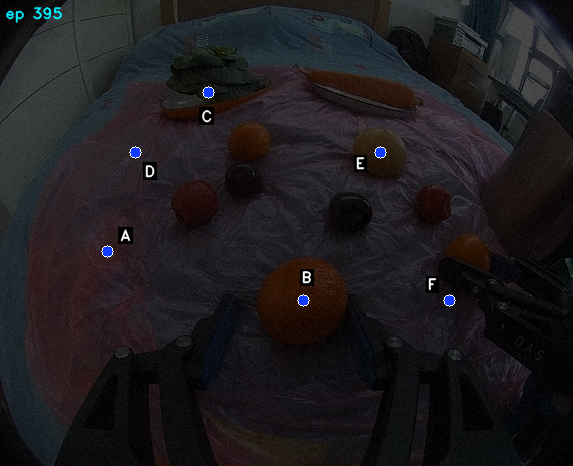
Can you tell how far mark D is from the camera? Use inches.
6.9
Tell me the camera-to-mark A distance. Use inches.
4.6
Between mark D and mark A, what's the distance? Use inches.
4.8
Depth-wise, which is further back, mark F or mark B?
mark F
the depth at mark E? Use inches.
6.6
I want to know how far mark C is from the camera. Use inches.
9.1
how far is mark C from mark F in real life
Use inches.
13.6
